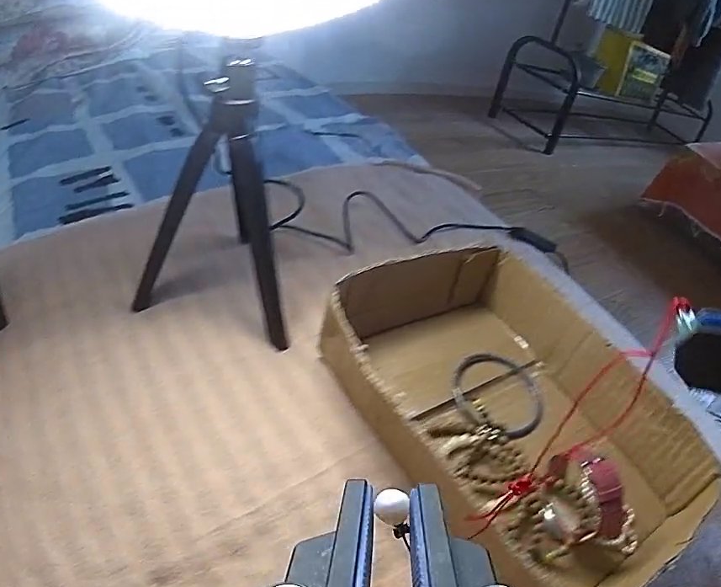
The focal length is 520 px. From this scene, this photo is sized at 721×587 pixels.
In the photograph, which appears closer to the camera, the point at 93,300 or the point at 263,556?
the point at 263,556

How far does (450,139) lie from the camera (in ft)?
5.495

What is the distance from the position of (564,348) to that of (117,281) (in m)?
0.368

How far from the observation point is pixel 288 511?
27.8 cm

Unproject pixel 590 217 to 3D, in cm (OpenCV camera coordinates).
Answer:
(67.7, -24.2, 143.1)

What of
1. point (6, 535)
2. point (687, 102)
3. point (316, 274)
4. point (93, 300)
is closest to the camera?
point (6, 535)

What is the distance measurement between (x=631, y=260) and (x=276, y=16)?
4.236 ft

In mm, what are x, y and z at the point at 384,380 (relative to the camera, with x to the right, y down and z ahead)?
(16, 60, 359)

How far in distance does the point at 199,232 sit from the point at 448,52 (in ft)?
5.947

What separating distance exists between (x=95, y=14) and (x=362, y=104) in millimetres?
1117

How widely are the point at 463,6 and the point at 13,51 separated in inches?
65.11

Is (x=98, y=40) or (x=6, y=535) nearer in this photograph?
(x=6, y=535)

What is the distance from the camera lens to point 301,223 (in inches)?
19.89

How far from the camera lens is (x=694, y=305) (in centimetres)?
119.6

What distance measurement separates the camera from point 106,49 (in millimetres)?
865

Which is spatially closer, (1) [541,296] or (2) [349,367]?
(2) [349,367]

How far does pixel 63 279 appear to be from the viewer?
39.3cm

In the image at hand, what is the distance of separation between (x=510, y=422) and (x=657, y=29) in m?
2.359

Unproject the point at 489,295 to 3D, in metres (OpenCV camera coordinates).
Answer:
(0.110, 0.000, 0.436)

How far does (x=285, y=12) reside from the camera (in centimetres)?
27.7

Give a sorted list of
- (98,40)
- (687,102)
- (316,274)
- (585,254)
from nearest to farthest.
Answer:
(316,274) → (98,40) → (585,254) → (687,102)

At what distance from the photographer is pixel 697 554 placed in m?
0.283

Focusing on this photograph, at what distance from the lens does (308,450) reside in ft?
1.028
